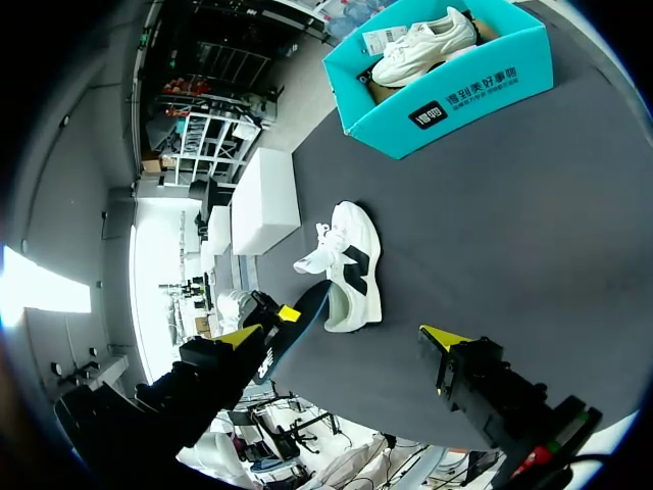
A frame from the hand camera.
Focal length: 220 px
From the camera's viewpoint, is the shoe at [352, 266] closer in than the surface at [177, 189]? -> Yes
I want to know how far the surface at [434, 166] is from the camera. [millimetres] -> 362 millimetres
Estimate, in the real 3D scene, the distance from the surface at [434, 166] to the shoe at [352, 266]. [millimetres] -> 258 millimetres
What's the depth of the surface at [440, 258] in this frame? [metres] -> 0.361 metres
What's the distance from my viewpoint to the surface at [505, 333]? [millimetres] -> 261 millimetres
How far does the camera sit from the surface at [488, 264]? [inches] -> 11.6 inches
